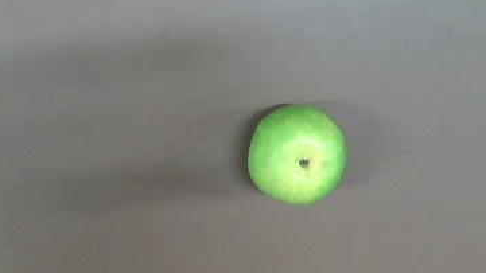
The true width of the apple at (296, 156) is 7.3 cm.
The z-distance from the camera to the apple at (296, 156) is 39.7 cm.
